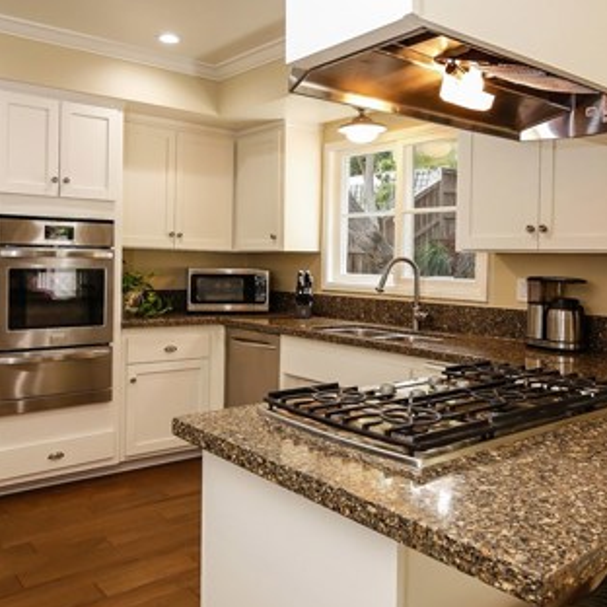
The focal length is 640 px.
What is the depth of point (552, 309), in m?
2.703
